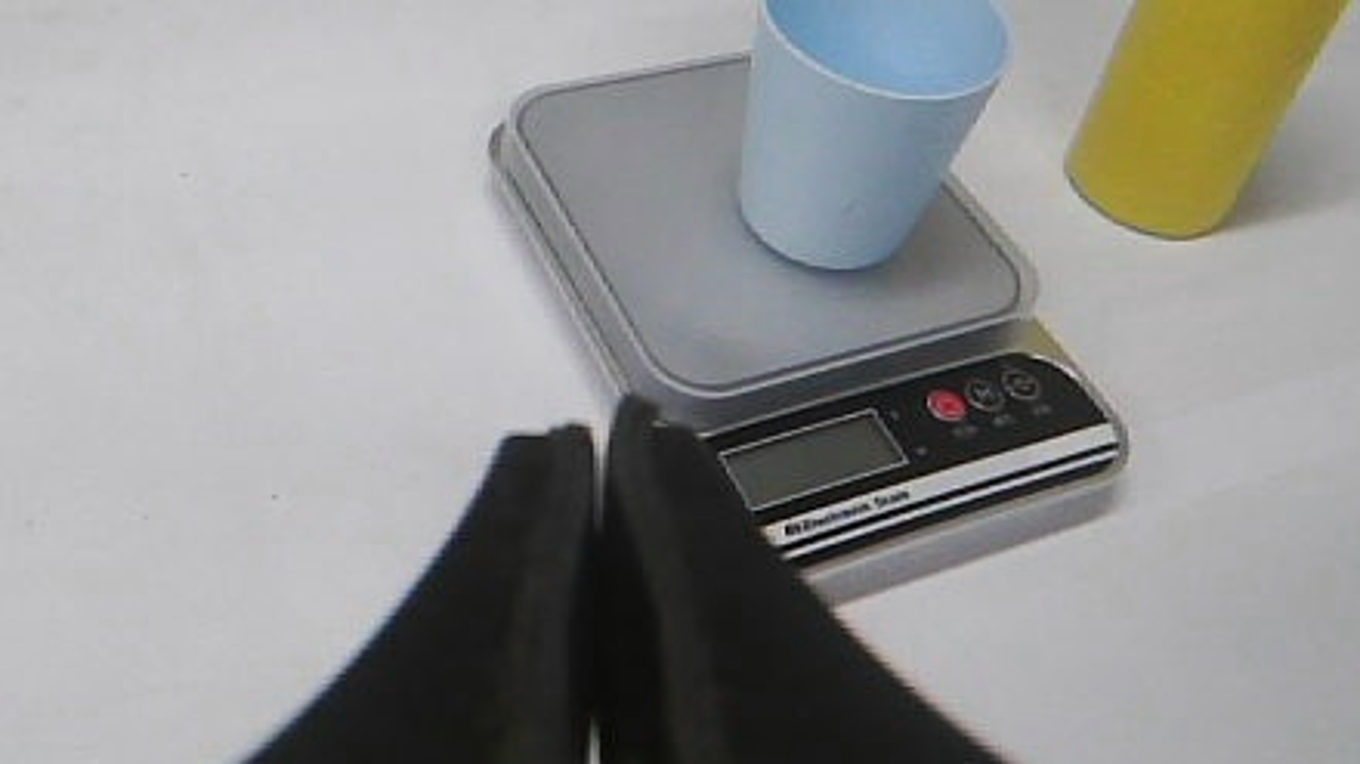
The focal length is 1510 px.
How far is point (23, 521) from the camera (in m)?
0.421
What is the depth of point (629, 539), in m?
0.105
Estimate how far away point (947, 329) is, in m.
0.474
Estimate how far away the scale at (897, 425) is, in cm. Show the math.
Actual span ≈ 21.2 cm
Edges: (581, 80), (1033, 533)
Apparent span = √((1033 − 581)² + (533 − 80)²) = 640 px
Depth = focal length × actual span ÷ apparent span = 1510 × 21.2 ÷ 640 = 50.0 cm
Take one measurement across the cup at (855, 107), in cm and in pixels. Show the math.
Actual span ≈ 6.3 cm
Edges: (750, 83), (964, 133)
Apparent span = √((964 − 750)² + (133 − 83)²) = 220 px
